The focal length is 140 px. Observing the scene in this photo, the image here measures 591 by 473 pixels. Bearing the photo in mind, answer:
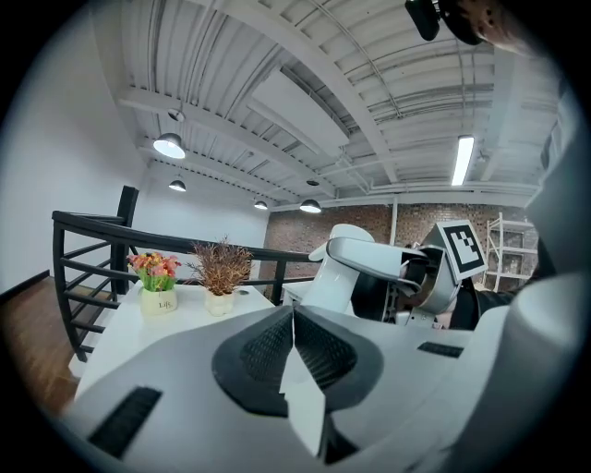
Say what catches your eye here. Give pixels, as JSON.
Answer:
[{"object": "bottle", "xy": [334, 276]}]

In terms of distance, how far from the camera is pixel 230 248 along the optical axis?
452 mm

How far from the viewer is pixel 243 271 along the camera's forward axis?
1.545 ft

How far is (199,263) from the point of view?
420mm
